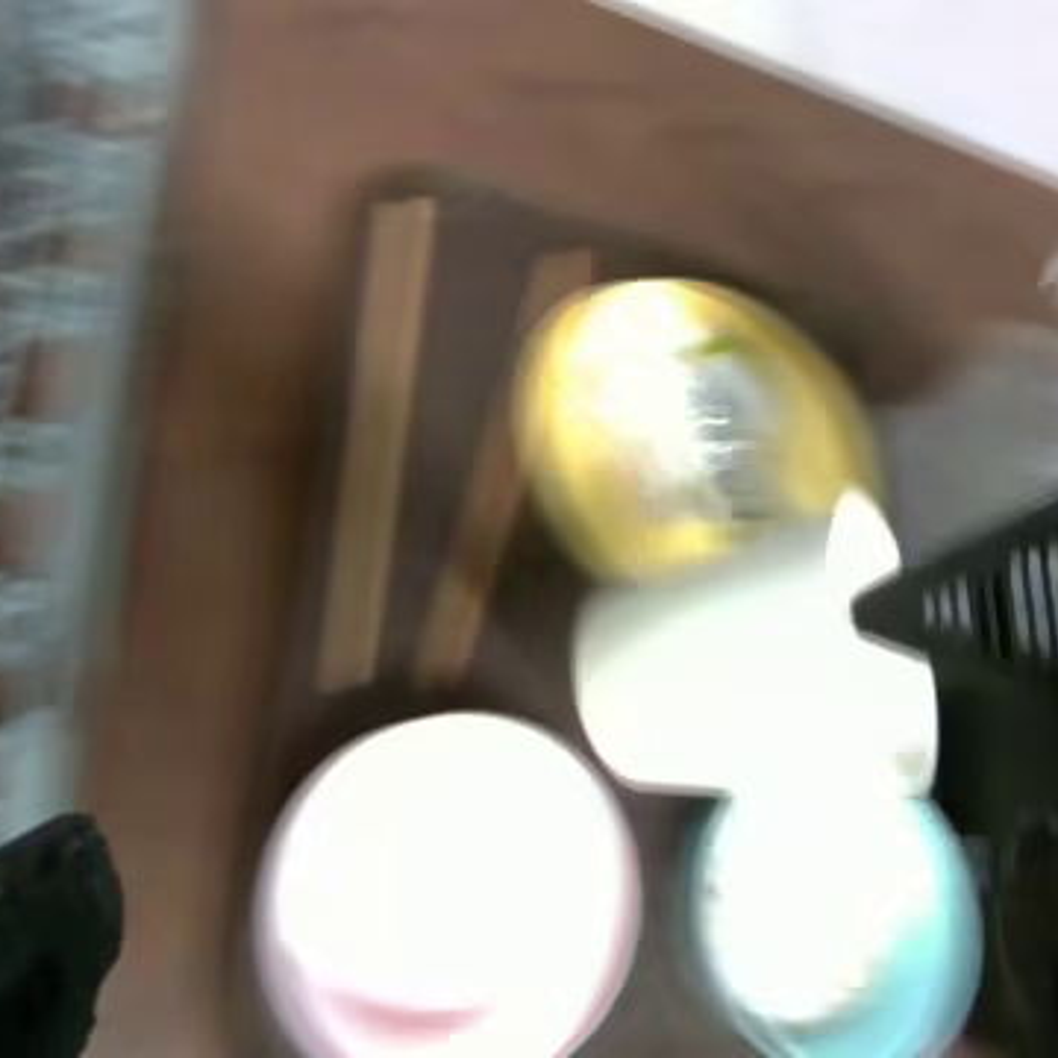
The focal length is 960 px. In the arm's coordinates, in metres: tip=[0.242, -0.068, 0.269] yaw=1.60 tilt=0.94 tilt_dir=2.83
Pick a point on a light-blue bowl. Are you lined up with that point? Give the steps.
Light-blue bowl: at (906, 1018)
Where the gripper would land if it went straight down: (208, 920)
Gap right in the picture ≈ 0.267 m
Gap up in the picture ≈ -0.034 m
Picture right, in the arm's axes = (cos(yaw), sin(yaw)) = (cos(1.60), sin(1.60)) = (-0.029, 1.000)
Picture up, in the arm's axes = (-sin(yaw), cos(yaw)) = (-1.000, -0.029)
Move = gap right × picture right + gap up × picture up = 0.267 × (-0.029, 1.000) + (-0.034) × (-1.000, -0.029) = (0.026, 0.268) m
Target = tip + move = (0.242, -0.068) + (0.026, 0.268) = (0.268, 0.200) m
Length of the move = √(0.026² + 0.268²) = 0.269 m
Lined up (within 0.02 m)? 0.269 ≥ 0.02, so no
